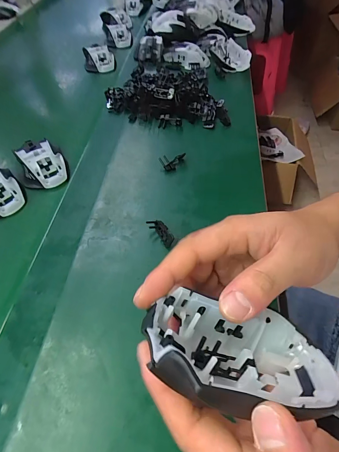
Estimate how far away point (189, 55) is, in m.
0.650
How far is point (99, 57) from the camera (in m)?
0.645
